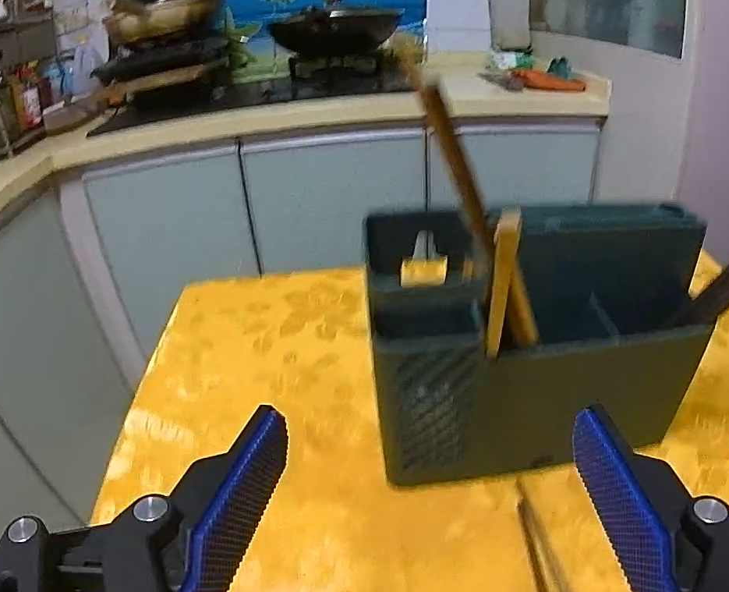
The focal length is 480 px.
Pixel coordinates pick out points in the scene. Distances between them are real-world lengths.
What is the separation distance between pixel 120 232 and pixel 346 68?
65.5cm

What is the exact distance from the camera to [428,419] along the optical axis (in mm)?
259

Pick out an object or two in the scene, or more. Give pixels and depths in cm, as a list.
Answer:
- holder leaned light wooden chopsticks (467,189): 17.7 cm
- dark green holder (537,368): 23.7 cm
- yellow tablecloth (288,368): 40.8 cm

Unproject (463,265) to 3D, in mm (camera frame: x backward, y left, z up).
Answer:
(-289, -60, 19)

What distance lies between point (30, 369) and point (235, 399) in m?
0.658

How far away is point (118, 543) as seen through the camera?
2.66 inches

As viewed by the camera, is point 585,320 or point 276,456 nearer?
point 276,456

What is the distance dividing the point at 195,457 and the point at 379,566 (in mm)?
160

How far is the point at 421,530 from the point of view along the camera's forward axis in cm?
27.1

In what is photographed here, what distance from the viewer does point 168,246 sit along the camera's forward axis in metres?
0.972

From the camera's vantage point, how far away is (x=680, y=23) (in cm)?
56.7

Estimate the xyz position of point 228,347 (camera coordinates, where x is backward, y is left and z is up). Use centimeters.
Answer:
(-43.8, 12.8, -4.8)

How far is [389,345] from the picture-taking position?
230mm

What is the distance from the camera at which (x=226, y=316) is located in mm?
479

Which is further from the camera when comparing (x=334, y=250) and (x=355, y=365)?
(x=334, y=250)

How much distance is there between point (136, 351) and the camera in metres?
1.127

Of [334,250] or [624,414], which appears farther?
[334,250]

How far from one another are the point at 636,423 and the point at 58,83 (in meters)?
1.482
